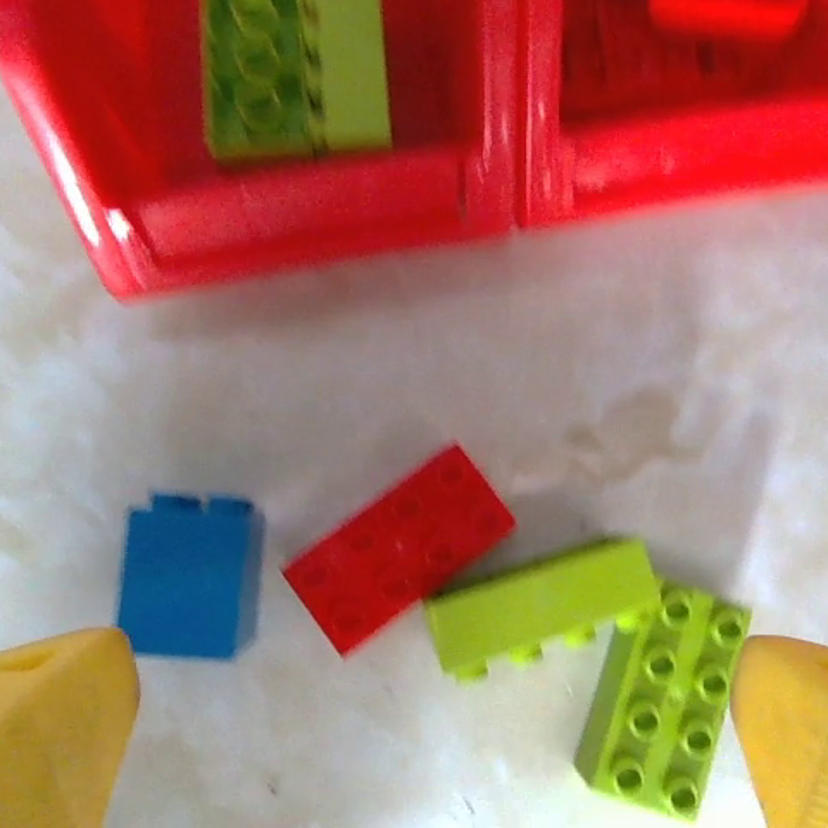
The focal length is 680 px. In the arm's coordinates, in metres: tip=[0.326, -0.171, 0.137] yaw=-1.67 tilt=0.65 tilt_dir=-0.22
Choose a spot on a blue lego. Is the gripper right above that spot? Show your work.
Blue lego: at (192, 551)
Spot straight below the gripper: (399, 608)
Offset right in the picture ≈ -0.057 m
Offset up in the picture ≈ 0.015 m
Picture right, in the arm's axes = (cos(yaw), sin(yaw)) = (cos(-1.67), sin(-1.67)) = (-0.099, -0.995)
Picture up, in the arm's axes = (-sin(yaw), cos(yaw)) = (0.995, -0.099)
Move = offset right × picture right + offset up × picture up = -0.057 × (-0.099, -0.995) + 0.015 × (0.995, -0.099) = (0.021, 0.055) m
Goal = tip + move = (0.326, -0.171) + (0.021, 0.055) = (0.347, -0.116) m
Distance to move = √(0.021² + 0.055²) = 0.059 m
Lined up (within 0.02 m)? 0.059 ≥ 0.02, so no
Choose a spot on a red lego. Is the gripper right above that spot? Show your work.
Red lego: at (442, 518)
Spot straight below the gripper: (399, 608)
Offset right in the picture ≈ 0.012 m
Offset up in the picture ≈ 0.025 m
Picture right, in the arm's axes = (cos(yaw), sin(yaw)) = (cos(-1.67), sin(-1.67)) = (-0.099, -0.995)
Picture up, in the arm's axes = (-sin(yaw), cos(yaw)) = (0.995, -0.099)
Move = offset right × picture right + offset up × picture up = 0.012 × (-0.099, -0.995) + 0.025 × (0.995, -0.099) = (0.024, -0.014) m
Goal = tip + move = (0.326, -0.171) + (0.024, -0.014) = (0.350, -0.185) m
Distance to move = √(0.024² + (-0.014)²) = 0.028 m
Lined up (within 0.02 m)? 0.028 ≥ 0.02, so no
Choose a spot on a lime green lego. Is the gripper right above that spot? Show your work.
Lime green lego: at (292, 68)
Spot straight below the gripper: (399, 608)
Offset right in the picture ≈ -0.037 m
Offset up in the picture ≈ 0.164 m
Picture right, in the arm's axes = (cos(yaw), sin(yaw)) = (cos(-1.67), sin(-1.67)) = (-0.099, -0.995)
Picture up, in the arm's axes = (-sin(yaw), cos(yaw)) = (0.995, -0.099)
Move = offset right × picture right + offset up × picture up = -0.037 × (-0.099, -0.995) + 0.164 × (0.995, -0.099) = (0.167, 0.021) m
Goal = tip + move = (0.326, -0.171) + (0.167, 0.021) = (0.493, -0.150) m
Distance to move = √(0.167² + 0.021²) = 0.168 m
Lined up (within 0.02 m)? 0.168 ≥ 0.02, so no
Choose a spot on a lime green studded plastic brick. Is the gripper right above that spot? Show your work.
Lime green studded plastic brick: at (599, 582)
Spot straight below the gripper: (399, 608)
Offset right in the picture ≈ 0.053 m
Offset up in the picture ≈ 0.008 m
Picture right, in the arm's axes = (cos(yaw), sin(yaw)) = (cos(-1.67), sin(-1.67)) = (-0.099, -0.995)
Picture up, in the arm's axes = (-sin(yaw), cos(yaw)) = (0.995, -0.099)
Move = offset right × picture right + offset up × picture up = 0.053 × (-0.099, -0.995) + 0.008 × (0.995, -0.099) = (0.003, -0.054) m
Goal = tip + move = (0.326, -0.171) + (0.003, -0.054) = (0.329, -0.225) m
Distance to move = √(0.003² + (-0.054)²) = 0.054 m
Lined up (within 0.02 m)? 0.054 ≥ 0.02, so no
